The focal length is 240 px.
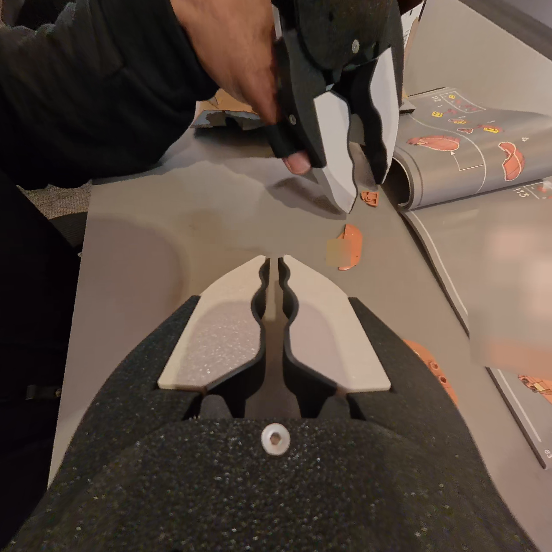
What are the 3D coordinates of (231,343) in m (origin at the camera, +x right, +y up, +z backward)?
(-0.014, -0.021, -0.075)

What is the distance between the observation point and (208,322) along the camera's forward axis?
0.270 ft

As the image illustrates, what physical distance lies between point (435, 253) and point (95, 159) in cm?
33.8

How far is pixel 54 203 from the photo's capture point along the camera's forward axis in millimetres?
1341

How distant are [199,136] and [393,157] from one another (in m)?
0.229

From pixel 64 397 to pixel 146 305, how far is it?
86mm

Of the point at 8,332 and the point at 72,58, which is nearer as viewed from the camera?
the point at 8,332

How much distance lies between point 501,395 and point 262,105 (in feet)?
0.813

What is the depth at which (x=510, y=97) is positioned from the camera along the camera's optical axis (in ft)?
0.870

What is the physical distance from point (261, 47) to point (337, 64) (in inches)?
1.97

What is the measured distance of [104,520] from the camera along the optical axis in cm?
3.9

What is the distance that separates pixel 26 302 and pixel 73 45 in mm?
200

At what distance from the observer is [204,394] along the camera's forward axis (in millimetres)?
62

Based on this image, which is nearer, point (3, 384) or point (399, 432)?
point (399, 432)

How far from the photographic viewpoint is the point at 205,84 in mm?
201

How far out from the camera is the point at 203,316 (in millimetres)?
85

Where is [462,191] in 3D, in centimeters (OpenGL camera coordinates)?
(15.4, 6.9, -19.6)

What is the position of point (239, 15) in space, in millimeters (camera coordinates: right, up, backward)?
(-22, 160, -146)

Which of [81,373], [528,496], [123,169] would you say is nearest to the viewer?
[528,496]

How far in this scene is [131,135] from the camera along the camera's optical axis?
9.18 inches

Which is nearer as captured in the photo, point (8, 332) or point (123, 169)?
point (8, 332)

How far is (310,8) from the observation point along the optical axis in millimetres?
120

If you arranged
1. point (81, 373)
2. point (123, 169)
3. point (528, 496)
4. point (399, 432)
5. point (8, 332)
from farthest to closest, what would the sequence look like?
point (123, 169)
point (81, 373)
point (8, 332)
point (528, 496)
point (399, 432)
